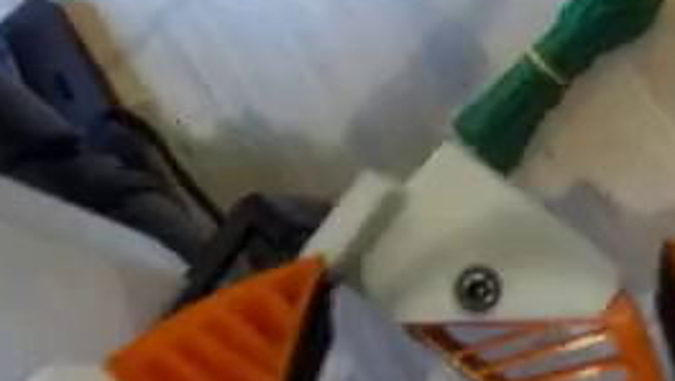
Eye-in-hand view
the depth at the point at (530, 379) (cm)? 22.1
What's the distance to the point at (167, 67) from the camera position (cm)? 44.3
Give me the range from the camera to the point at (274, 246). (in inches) 8.5
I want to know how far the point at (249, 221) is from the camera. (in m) 0.215
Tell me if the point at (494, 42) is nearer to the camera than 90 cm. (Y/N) Y
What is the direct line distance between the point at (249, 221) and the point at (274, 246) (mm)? 8
